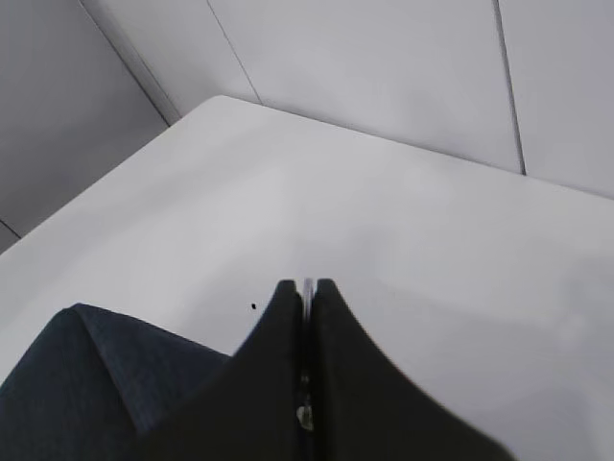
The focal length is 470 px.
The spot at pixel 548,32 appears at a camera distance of 11.1 inches.
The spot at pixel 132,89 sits 40.8 inches from the camera.
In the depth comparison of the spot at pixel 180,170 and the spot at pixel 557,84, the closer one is the spot at pixel 557,84.
